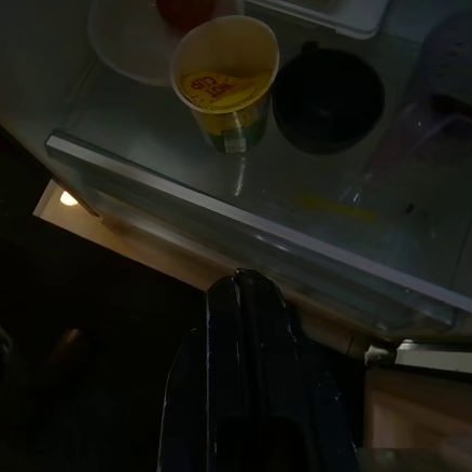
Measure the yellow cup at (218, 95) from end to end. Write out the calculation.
Actual size ≈ 10.5 cm
Edges: (209, 140), (235, 15)
Size in pixels = √((235 − 209)² + (140 − 15)²) = 128 px
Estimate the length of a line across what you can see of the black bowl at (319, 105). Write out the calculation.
Actual size ≈ 8.8 cm
Edges: (288, 139), (362, 61)
Size in pixels = √((362 − 288)² + (139 − 61)²) = 108 px
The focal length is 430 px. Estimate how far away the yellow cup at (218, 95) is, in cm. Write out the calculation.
Distance = focal length × actual size ÷ size in pixels = 430 × 10.5 ÷ 128 = 35.3 cm
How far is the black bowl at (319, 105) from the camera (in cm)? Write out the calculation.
Distance = focal length × actual size ÷ size in pixels = 430 × 8.8 ÷ 108 = 35.0 cm
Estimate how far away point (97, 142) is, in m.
0.47
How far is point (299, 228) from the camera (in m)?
0.42
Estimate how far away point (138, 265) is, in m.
0.86
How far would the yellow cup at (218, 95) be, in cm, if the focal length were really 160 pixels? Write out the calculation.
Distance = focal length × actual size ÷ size in pixels = 160 × 10.5 ÷ 128 = 13.1 cm
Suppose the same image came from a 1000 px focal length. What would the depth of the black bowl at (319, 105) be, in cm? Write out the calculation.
Distance = focal length × actual size ÷ size in pixels = 1000 × 8.8 ÷ 108 = 81.5 cm
